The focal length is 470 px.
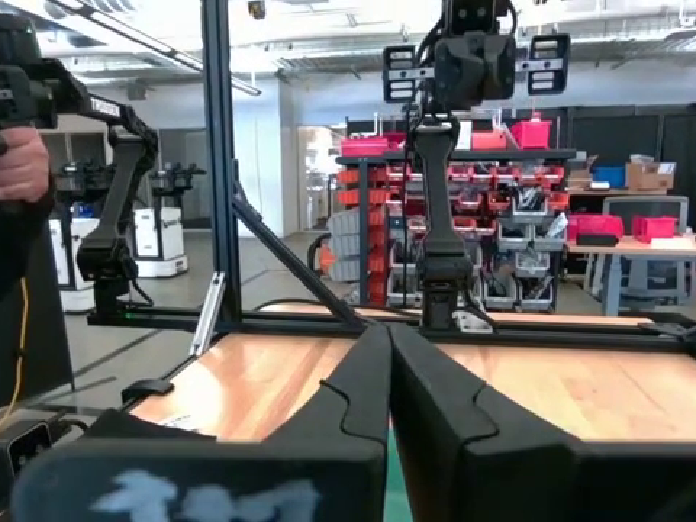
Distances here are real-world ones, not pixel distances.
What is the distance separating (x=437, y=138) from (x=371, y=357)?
782 mm

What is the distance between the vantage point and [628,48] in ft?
14.047

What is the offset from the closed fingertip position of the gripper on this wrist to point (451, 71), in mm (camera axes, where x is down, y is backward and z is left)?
(-202, -347, -91)

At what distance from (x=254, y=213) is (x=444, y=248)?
0.314 meters

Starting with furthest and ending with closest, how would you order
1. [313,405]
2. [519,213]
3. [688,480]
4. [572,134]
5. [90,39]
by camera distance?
[90,39]
[572,134]
[519,213]
[313,405]
[688,480]

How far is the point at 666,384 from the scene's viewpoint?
1.946 feet

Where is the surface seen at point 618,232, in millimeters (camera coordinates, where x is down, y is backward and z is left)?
(-137, -2295, -1313)

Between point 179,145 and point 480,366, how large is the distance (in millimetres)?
4743

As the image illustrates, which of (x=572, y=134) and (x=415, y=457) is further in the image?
(x=572, y=134)

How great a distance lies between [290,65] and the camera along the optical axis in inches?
186.91

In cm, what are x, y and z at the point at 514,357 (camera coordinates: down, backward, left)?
(14.1, -69.0, -24.2)

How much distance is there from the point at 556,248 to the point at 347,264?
1219 millimetres

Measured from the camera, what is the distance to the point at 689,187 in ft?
12.438

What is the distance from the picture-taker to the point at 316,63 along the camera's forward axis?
4729 mm

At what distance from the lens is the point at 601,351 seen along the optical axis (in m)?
0.705

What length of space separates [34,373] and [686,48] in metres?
5.592

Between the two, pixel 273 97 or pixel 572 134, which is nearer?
pixel 572 134

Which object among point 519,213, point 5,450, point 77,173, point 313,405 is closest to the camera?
point 313,405

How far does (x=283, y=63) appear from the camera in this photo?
185.12 inches

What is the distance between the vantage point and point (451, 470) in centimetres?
6.1

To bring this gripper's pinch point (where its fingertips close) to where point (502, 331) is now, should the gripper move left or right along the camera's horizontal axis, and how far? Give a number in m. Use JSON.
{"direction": "right", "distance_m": 0.239}

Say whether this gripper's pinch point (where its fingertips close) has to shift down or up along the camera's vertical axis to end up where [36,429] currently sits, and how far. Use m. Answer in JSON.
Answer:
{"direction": "down", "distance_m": 0.133}

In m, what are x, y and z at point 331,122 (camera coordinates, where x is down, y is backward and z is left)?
(-1.436, -4.883, 0.176)

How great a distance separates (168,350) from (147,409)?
9.022 ft

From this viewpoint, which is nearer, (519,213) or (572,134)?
(519,213)

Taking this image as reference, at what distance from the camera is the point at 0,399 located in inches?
88.23

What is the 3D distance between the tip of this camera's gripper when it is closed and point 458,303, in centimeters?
74.3
